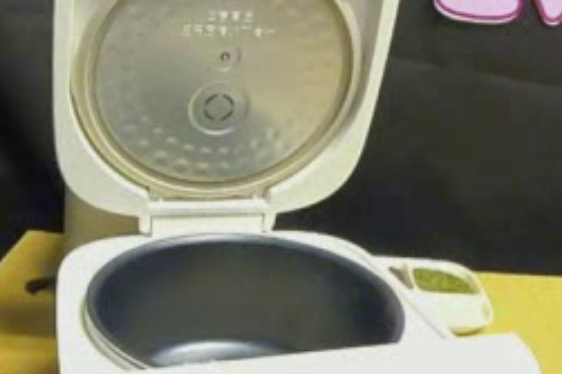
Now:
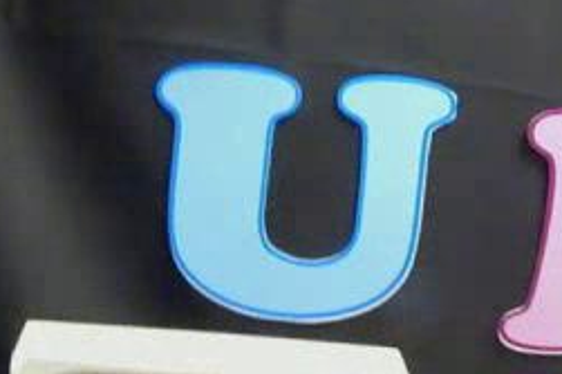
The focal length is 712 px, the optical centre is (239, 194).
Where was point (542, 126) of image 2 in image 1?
out of view
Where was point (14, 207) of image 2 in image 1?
out of view
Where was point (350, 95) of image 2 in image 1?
out of view
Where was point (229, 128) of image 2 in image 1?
out of view
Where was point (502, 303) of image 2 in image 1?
out of view
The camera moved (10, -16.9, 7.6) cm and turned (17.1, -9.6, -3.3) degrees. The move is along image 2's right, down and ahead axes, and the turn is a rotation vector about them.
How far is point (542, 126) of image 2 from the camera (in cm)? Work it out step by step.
In image 1: out of view, so can't triangulate
Depth ≈ 72.3 cm
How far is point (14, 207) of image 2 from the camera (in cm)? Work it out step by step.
In image 1: out of view, so can't triangulate
Depth ≈ 80.8 cm
